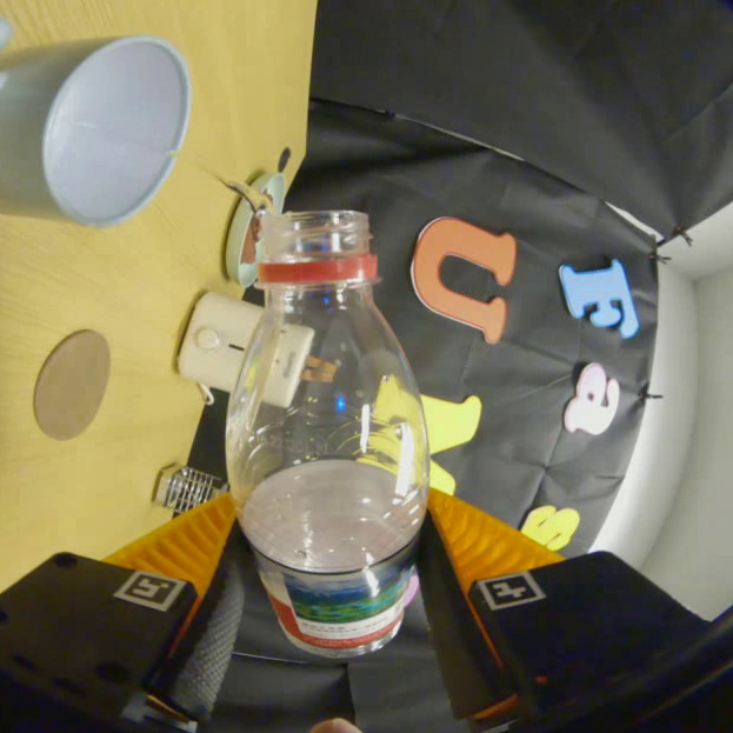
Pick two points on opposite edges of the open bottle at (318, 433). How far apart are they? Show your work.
True size ≈ 5.6 cm
Edges: (227, 437), (425, 430)
Size in pixels = sqrt((425 - 227)^2 + (437 - 430)^2) = 198 px
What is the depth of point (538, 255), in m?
0.998
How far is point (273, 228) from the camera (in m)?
0.096
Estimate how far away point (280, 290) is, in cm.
9.7
